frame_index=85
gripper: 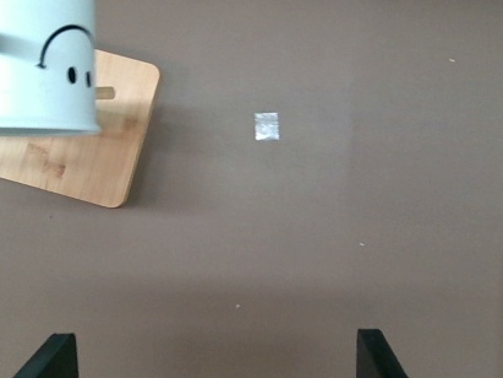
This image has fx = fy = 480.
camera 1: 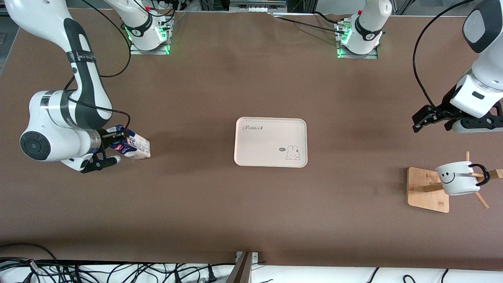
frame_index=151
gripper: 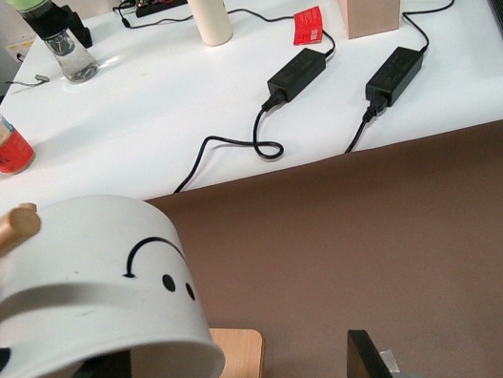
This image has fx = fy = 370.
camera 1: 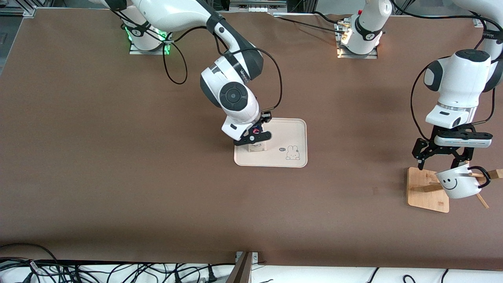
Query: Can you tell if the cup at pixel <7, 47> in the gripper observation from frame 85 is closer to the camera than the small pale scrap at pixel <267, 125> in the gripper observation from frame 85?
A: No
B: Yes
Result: B: Yes
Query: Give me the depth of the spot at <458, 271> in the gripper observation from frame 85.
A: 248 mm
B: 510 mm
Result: B: 510 mm
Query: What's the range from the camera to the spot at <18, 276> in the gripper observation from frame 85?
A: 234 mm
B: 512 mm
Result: B: 512 mm
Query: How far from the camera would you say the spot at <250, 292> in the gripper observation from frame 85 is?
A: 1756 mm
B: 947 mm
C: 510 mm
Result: C: 510 mm
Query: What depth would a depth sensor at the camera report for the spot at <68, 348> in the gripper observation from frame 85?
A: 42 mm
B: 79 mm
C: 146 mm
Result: C: 146 mm
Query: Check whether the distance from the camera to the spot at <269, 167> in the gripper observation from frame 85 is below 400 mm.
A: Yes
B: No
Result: B: No
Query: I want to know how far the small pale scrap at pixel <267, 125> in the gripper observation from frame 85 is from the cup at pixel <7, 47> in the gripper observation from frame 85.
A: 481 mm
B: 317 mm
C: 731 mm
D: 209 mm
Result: B: 317 mm
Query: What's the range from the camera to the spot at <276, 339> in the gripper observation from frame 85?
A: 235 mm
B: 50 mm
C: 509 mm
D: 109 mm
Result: C: 509 mm
